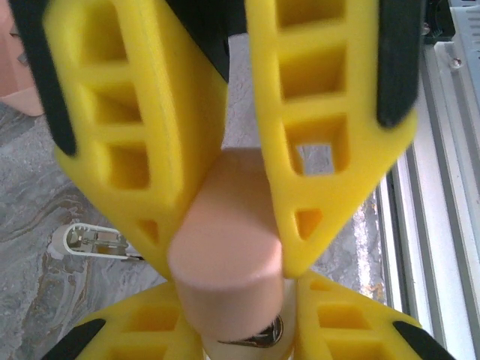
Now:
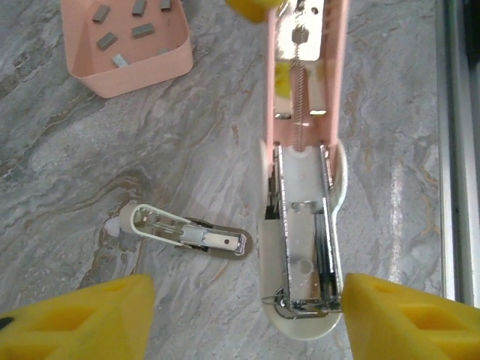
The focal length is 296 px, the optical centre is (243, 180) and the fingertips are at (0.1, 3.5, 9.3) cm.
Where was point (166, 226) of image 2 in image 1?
[109, 242]
